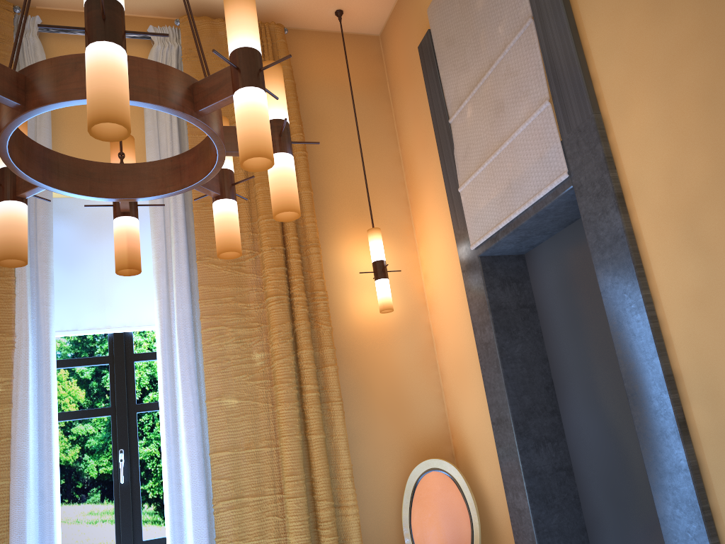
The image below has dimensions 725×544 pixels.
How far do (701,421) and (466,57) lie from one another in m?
2.23

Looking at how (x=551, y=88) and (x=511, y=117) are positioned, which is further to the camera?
(x=511, y=117)

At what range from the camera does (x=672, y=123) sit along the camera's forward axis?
2.16m

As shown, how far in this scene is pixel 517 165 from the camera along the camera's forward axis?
2.97m

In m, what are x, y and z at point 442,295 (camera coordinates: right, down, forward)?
(0.50, 0.07, 3.92)

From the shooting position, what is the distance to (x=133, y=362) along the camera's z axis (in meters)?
3.71

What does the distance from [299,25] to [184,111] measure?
310 cm

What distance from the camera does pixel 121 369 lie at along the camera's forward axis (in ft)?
12.0

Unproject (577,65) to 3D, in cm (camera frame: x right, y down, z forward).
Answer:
(87, -89, 255)

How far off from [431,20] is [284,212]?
237cm

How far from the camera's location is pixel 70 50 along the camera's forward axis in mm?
3915

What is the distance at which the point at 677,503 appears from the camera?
85.8 inches

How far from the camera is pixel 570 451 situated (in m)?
3.19

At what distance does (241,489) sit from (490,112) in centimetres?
235

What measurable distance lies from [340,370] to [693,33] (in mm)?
2525

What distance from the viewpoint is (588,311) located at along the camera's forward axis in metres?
3.00

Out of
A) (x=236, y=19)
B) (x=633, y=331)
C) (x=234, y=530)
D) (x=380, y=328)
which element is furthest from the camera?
(x=380, y=328)

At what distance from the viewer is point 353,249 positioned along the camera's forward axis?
4087 mm

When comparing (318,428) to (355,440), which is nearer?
(318,428)

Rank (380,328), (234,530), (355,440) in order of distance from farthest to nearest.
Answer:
(380,328) → (355,440) → (234,530)

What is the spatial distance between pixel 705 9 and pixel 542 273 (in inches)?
61.6

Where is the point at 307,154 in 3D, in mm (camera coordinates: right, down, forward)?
(-349, -834, 3993)
